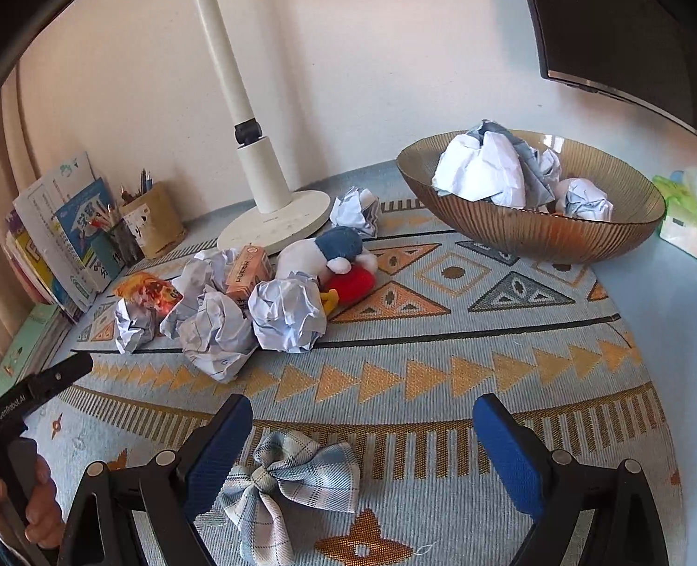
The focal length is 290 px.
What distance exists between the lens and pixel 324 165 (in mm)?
403

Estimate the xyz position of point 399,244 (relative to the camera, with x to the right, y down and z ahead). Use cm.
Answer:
(4.7, -3.6, 26.3)

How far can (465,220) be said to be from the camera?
17.6 cm

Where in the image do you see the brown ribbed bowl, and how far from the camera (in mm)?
[543, 239], 143 mm

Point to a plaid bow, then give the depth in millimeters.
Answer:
[288,485], 109 millimeters

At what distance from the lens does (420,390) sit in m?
0.147

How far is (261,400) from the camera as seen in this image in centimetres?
16.6

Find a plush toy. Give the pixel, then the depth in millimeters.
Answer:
(329,262), 217 millimeters

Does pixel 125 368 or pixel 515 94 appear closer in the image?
pixel 125 368

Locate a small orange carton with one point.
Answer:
(248,271)

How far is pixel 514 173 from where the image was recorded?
123mm

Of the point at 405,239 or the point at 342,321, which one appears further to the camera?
the point at 405,239

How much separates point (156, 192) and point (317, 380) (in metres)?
0.438

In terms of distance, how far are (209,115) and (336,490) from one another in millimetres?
491

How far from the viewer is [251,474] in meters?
0.114

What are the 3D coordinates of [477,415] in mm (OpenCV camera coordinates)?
(51, 52, 97)

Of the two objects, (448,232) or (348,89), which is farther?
(348,89)

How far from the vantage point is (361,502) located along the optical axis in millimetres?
106

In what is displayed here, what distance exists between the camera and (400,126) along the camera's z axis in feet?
1.151

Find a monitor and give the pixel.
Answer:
[636,44]

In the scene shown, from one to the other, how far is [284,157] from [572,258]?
391 millimetres

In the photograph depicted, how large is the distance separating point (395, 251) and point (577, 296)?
6.37 inches

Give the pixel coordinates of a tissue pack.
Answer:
[687,216]
